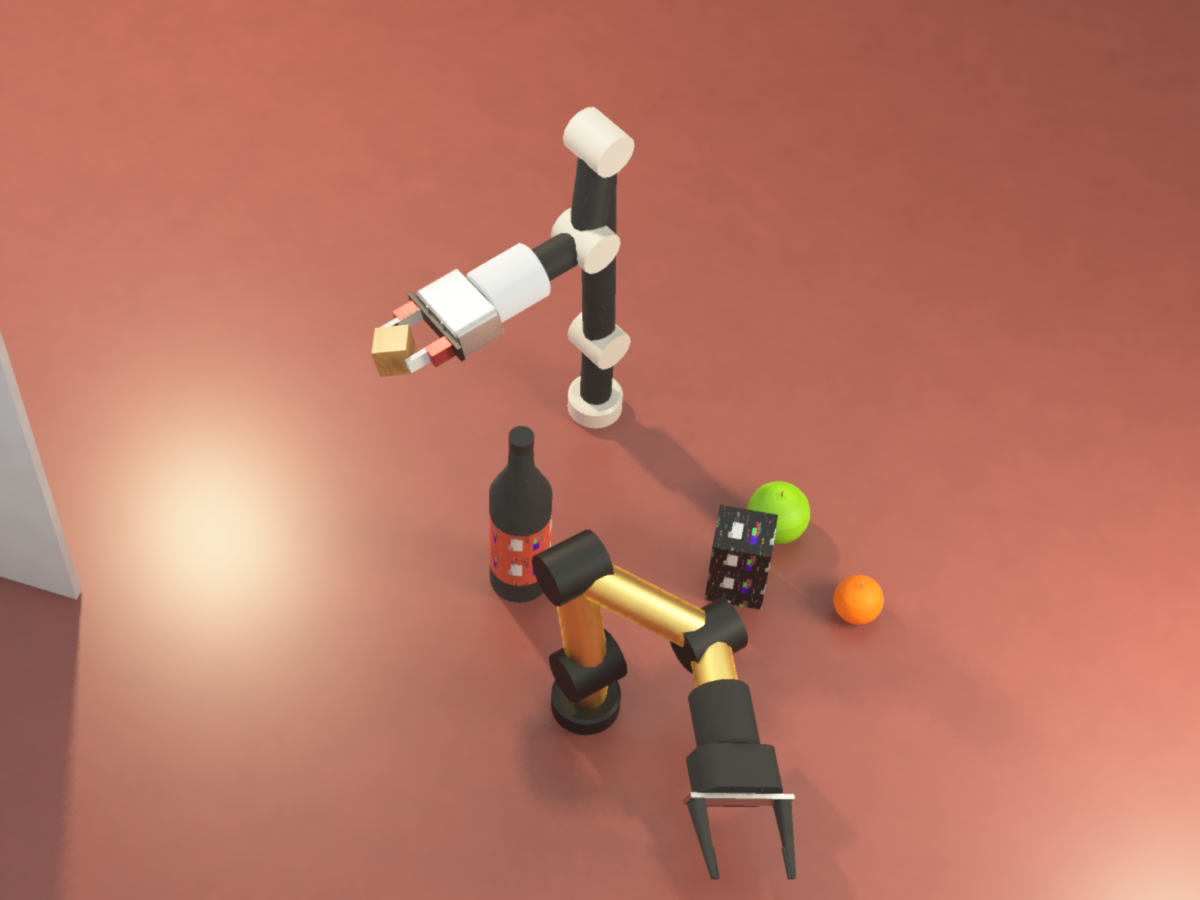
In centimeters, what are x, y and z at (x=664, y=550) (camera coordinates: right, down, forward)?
(8.3, 12.9, 262.1)

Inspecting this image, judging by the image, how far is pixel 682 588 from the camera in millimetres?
2589

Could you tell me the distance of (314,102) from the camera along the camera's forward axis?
3.07 m

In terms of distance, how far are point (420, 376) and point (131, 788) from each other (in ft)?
2.28

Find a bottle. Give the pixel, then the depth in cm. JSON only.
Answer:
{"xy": [518, 520], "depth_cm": 241.8}

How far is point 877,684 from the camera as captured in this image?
251.7cm

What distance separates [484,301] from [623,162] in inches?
8.87

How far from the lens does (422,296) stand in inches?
92.13

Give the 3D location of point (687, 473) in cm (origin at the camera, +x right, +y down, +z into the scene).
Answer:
(11.5, 3.1, 269.5)

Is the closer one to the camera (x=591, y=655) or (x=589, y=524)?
(x=591, y=655)

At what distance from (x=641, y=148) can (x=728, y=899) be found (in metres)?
1.20

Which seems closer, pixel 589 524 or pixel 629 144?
pixel 629 144

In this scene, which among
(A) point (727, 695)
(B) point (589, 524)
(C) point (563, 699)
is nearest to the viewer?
(A) point (727, 695)

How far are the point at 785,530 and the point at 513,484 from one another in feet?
1.28

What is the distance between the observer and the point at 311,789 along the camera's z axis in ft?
7.89

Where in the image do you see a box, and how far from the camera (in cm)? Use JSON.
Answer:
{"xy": [741, 556], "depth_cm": 248.5}

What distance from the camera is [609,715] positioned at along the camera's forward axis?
2441 millimetres

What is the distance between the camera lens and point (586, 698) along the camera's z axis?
2419 millimetres

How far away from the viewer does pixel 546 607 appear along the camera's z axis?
100.95 inches
